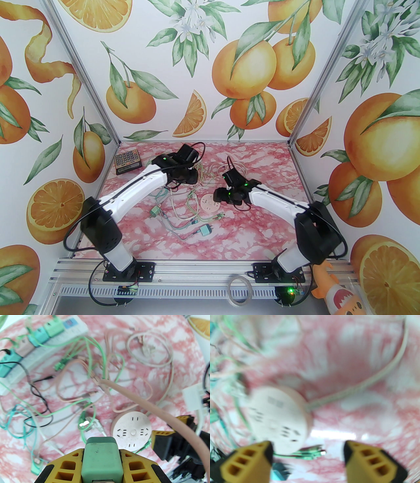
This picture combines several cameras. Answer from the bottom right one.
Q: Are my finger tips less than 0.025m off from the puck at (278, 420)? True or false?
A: false
